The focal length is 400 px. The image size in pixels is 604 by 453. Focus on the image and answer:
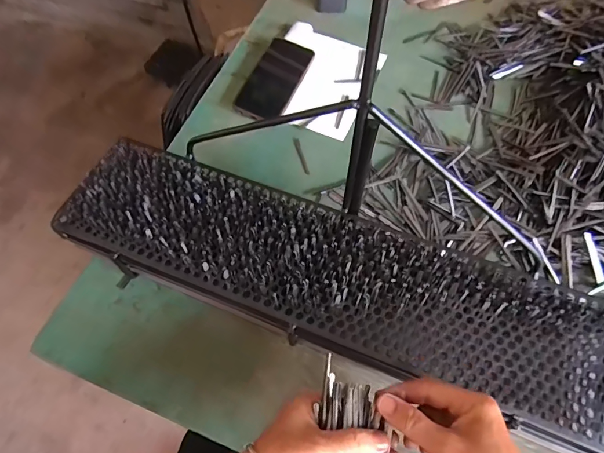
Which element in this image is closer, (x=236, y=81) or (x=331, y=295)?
(x=331, y=295)

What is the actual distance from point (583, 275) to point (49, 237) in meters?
1.280

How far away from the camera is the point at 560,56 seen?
62.3 cm

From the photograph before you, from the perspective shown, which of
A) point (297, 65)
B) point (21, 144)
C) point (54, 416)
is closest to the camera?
point (297, 65)

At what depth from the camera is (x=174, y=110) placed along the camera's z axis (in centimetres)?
62.9

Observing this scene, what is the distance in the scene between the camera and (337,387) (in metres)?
0.329

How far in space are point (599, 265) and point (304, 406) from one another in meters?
0.387

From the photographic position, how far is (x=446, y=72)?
656mm

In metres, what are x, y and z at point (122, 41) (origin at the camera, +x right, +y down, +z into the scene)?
(-0.697, -0.718, 1.559)

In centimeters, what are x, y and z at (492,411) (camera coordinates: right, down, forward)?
(14.1, 13.8, 29.8)

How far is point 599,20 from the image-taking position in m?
0.644

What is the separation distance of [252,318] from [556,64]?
603 mm

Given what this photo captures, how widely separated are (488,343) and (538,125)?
36.7 centimetres

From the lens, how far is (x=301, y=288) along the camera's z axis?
16.05 inches

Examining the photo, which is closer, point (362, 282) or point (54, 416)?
point (362, 282)

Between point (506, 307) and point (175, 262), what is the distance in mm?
344

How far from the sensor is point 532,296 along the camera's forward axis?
1.307 ft

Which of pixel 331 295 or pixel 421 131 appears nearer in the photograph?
pixel 331 295

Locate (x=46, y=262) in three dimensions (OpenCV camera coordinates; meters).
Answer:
(-0.737, 0.104, 1.155)

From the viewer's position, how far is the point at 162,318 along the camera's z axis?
0.480 m

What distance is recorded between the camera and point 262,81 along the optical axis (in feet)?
2.081

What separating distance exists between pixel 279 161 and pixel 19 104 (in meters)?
1.305

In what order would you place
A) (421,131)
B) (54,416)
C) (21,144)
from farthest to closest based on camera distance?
(21,144), (54,416), (421,131)
